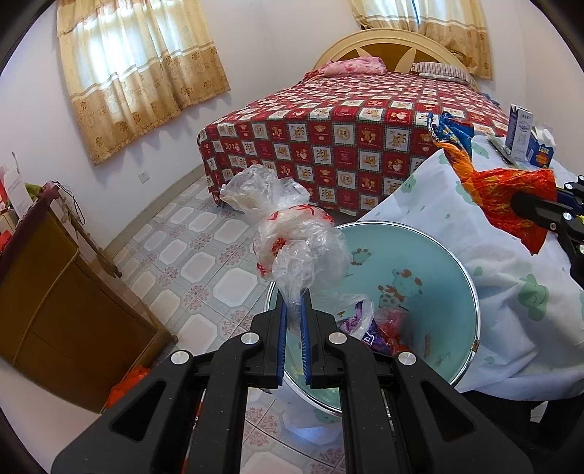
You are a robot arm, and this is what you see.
Query: Distance from camera to the spot at column 192, row 133: does it exceed 79 cm?
Result: Yes.
Query: How much distance lies between the spot at column 336, row 90 and the spot at column 234, row 240, point to point? Reply in plain English.
Result: The spot at column 336, row 90 and the spot at column 234, row 240 are 104.7 cm apart.
Query: Estimate how far from the lens the spot at column 166, row 166 is. Reply in plain English.
Result: The camera depth at the spot at column 166, row 166 is 170.5 cm.
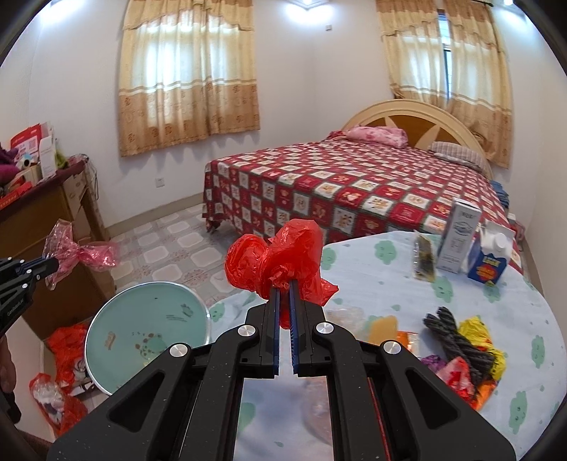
Query: Distance from camera to the spot at column 450, row 265: does it exceed 10 cm?
Result: Yes.
Query: How much distance lies between the spot at column 273, row 403 and the spot at column 224, row 84, point to point? Reply in plain English.
Result: The spot at column 273, row 403 and the spot at column 224, row 84 are 243.0 cm apart.
Query: Estimate how far from the lens the spot at column 365, row 72 is. Reply in plain English.
Result: The camera depth at the spot at column 365, row 72 is 199.6 cm.
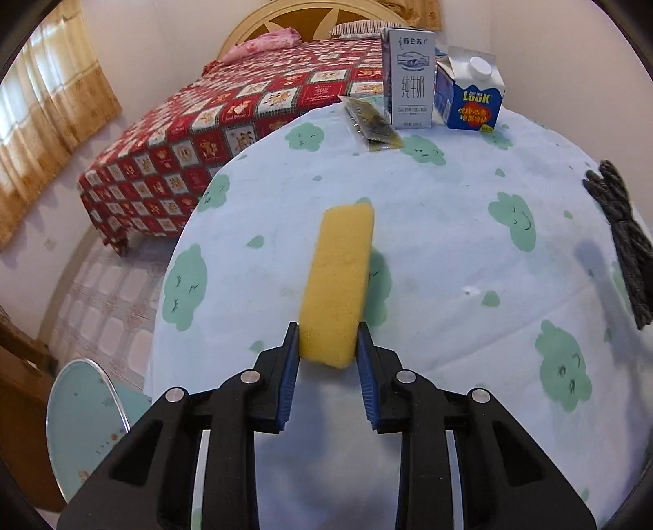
Query: Distance from camera to the spot at column 114, row 269: does it exceed 70 cm?
Result: Yes.
Query: How much distance lies between the spot at column 187, row 377 and the spot at column 234, row 265, point to point? Reply in plain English.
Result: The spot at column 187, row 377 and the spot at column 234, row 265 are 8.3 cm apart.
Query: Estimate how far from the lens the spot at column 278, row 85 is. Reply in plain English.
Result: The camera depth at the spot at column 278, row 85 is 46.7 cm.
